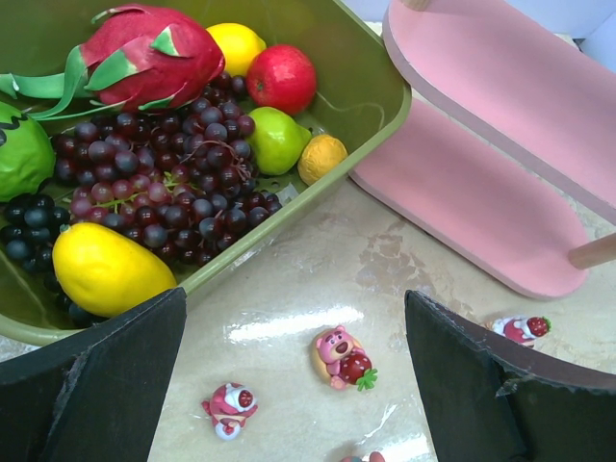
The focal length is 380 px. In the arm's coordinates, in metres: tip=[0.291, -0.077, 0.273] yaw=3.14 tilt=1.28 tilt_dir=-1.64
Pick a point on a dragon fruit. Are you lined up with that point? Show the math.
Dragon fruit: at (150, 60)
Spot straight below the gripper: (245, 362)
Error right in the image ≈ -0.107 m
Error up in the image ≈ 0.230 m
Image right, in the arm's axes = (cos(yaw), sin(yaw)) = (cos(3.14), sin(3.14)) = (-1.000, 0.002)
Image up, in the arm's axes = (-sin(yaw), cos(yaw)) = (-0.002, -1.000)
Move = error right * image right + error up * image up = -0.107 * (-1.000, 0.002) + 0.230 * (-0.002, -1.000) = (0.107, -0.230) m
Target = tip + move = (0.291, -0.077) + (0.107, -0.230) = (0.398, -0.307) m
Length of the move = sqrt(0.107^2 + (-0.230)^2) = 0.254 m
Lined up (within 0.02 m)? 0.254 >= 0.02, so no
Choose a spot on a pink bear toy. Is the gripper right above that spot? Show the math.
Pink bear toy: at (232, 404)
Spot straight below the gripper: (245, 362)
Error right in the image ≈ -0.012 m
Error up in the image ≈ -0.039 m
Image right, in the arm's axes = (cos(yaw), sin(yaw)) = (cos(3.14), sin(3.14)) = (-1.000, 0.002)
Image up, in the arm's axes = (-sin(yaw), cos(yaw)) = (-0.002, -1.000)
Move = error right * image right + error up * image up = -0.012 * (-1.000, 0.002) + (-0.039) * (-0.002, -1.000) = (0.012, 0.039) m
Target = tip + move = (0.291, -0.077) + (0.012, 0.039) = (0.303, -0.038) m
Length of the move = sqrt(0.012^2 + 0.039^2) = 0.041 m
Lined up (within 0.02 m)? 0.041 >= 0.02, so no
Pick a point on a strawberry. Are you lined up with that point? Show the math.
Strawberry: at (358, 372)
Spot straight below the gripper: (245, 362)
Error right in the image ≈ 0.102 m
Error up in the image ≈ -0.013 m
Image right, in the arm's axes = (cos(yaw), sin(yaw)) = (cos(3.14), sin(3.14)) = (-1.000, 0.002)
Image up, in the arm's axes = (-sin(yaw), cos(yaw)) = (-0.002, -1.000)
Move = error right * image right + error up * image up = 0.102 * (-1.000, 0.002) + (-0.013) * (-0.002, -1.000) = (-0.102, 0.013) m
Target = tip + move = (0.291, -0.077) + (-0.102, 0.013) = (0.189, -0.064) m
Length of the move = sqrt((-0.102)^2 + 0.013^2) = 0.103 m
Lined up (within 0.02 m)? 0.103 >= 0.02, so no
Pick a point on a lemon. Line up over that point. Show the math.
Lemon: at (323, 153)
Spot straight below the gripper: (245, 362)
Error right in the image ≈ 0.064 m
Error up in the image ≈ 0.208 m
Image right, in the arm's axes = (cos(yaw), sin(yaw)) = (cos(3.14), sin(3.14)) = (-1.000, 0.002)
Image up, in the arm's axes = (-sin(yaw), cos(yaw)) = (-0.002, -1.000)
Move = error right * image right + error up * image up = 0.064 * (-1.000, 0.002) + 0.208 * (-0.002, -1.000) = (-0.064, -0.208) m
Target = tip + move = (0.291, -0.077) + (-0.064, -0.208) = (0.227, -0.285) m
Length of the move = sqrt((-0.064)^2 + (-0.208)^2) = 0.218 m
Lined up before moving (within 0.02 m)? 0.218 >= 0.02, so no
